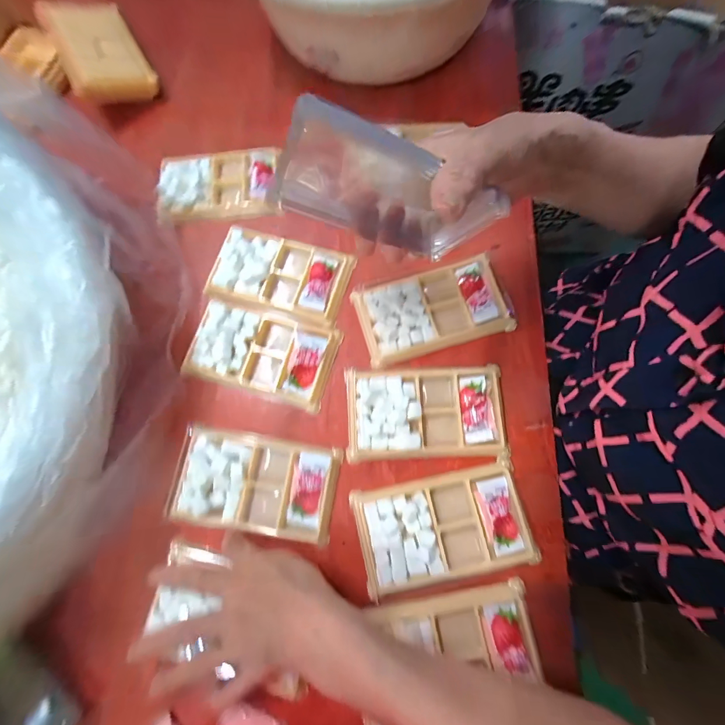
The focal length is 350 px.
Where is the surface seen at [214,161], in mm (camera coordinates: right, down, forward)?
(-163, -221, 384)

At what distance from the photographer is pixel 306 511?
11.38 inches

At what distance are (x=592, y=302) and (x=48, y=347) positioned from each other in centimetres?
45.8

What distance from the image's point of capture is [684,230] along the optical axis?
226 millimetres

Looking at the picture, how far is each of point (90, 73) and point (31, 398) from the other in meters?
0.404

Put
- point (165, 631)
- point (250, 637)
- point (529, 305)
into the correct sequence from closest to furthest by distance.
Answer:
point (250, 637)
point (165, 631)
point (529, 305)

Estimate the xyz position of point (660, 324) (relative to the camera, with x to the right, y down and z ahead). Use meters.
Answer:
(0.181, -0.023, 0.212)

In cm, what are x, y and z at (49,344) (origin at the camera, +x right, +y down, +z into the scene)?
(-19.9, -1.1, 22.2)

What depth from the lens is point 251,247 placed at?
348 millimetres

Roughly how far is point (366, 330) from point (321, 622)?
0.223m

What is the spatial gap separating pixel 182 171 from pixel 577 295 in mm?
448

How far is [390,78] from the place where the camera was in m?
0.394

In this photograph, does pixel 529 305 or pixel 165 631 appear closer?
pixel 165 631

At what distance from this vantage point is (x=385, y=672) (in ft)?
0.661

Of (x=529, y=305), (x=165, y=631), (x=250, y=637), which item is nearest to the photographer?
(x=250, y=637)

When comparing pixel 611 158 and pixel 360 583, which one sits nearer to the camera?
pixel 611 158

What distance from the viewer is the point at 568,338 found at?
1.142 ft

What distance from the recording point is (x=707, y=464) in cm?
18.3

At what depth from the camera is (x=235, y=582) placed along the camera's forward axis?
0.263m

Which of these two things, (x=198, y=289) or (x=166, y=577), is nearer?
(x=166, y=577)

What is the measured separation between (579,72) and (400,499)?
2.451 feet

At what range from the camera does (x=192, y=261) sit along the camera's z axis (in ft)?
1.253

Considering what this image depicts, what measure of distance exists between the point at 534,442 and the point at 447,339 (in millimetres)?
117
